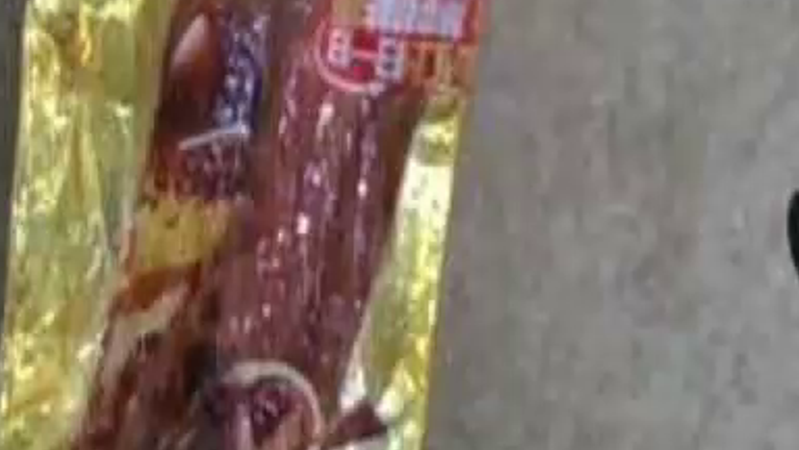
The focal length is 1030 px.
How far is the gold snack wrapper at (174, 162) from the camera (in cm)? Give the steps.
Actual span ≈ 6.2 cm
Edges: (17, 146), (450, 191)
Span in pixels = √((450 − 17)² + (191 − 146)²) = 435 px
Distance from the camera = focal length × actual span / span in pixels = 1030 × 6.2 / 435 = 14.7 cm
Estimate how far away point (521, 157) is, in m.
0.17
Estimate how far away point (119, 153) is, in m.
0.14
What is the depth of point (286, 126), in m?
0.14
